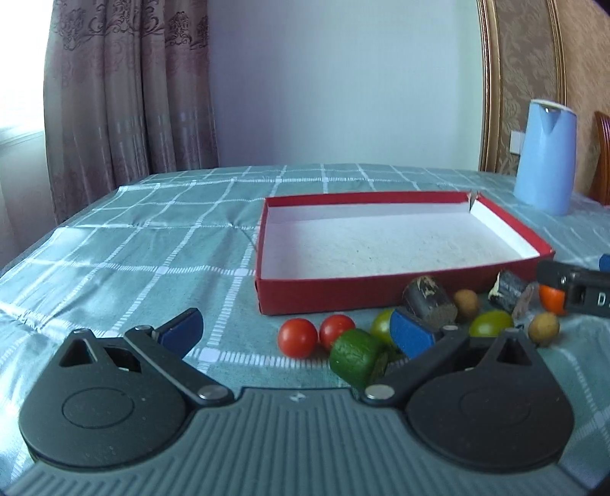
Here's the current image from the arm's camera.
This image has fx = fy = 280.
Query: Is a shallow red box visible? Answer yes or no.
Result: Yes
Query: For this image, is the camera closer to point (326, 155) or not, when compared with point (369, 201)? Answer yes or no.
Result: No
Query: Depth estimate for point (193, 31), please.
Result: Approx. 1005 millimetres
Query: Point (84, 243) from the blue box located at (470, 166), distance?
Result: I can't answer that: there isn't a blue box in the photo.
